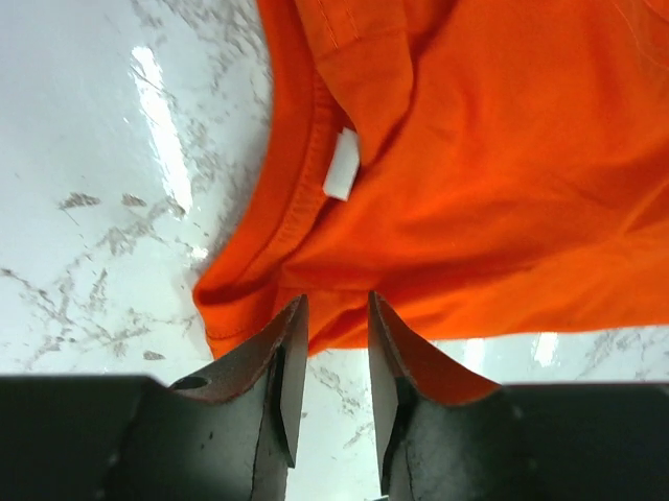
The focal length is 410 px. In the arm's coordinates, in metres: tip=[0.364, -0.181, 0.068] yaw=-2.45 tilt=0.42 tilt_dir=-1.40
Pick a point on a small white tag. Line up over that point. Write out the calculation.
Small white tag: pixel (340, 177)
Where the gripper would land: (316, 247)
Offset right in the image ~ 0.009 m
Offset up in the image ~ 0.036 m
Image right, in the arm's axes = (cos(yaw), sin(yaw)) = (cos(-2.45), sin(-2.45)) = (-0.770, -0.638)
Image up, in the arm's axes = (-sin(yaw), cos(yaw)) = (0.638, -0.770)
Move = offset right * image right + offset up * image up = 0.009 * (-0.770, -0.638) + 0.036 * (0.638, -0.770) = (0.016, -0.033) m
New position = tip + move = (0.364, -0.181) + (0.016, -0.033) = (0.380, -0.214) m
Distance to move = sqrt(0.016**2 + (-0.033)**2) = 0.037 m
Already lined up (within 0.02 m)? 0.037 >= 0.02, so no
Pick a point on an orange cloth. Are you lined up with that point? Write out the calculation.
Orange cloth: pixel (505, 211)
Where the gripper would land: (316, 247)
Offset right in the image ~ 0.094 m
Offset up in the image ~ 0.008 m
Image right, in the arm's axes = (cos(yaw), sin(yaw)) = (cos(-2.45), sin(-2.45)) = (-0.770, -0.638)
Image up, in the arm's axes = (-sin(yaw), cos(yaw)) = (0.638, -0.770)
Move = offset right * image right + offset up * image up = 0.094 * (-0.770, -0.638) + 0.008 * (0.638, -0.770) = (-0.067, -0.066) m
New position = tip + move = (0.364, -0.181) + (-0.067, -0.066) = (0.297, -0.247) m
Distance to move = sqrt((-0.067)**2 + (-0.066)**2) = 0.094 m
Lined up (within 0.02 m)? 0.094 >= 0.02, so no
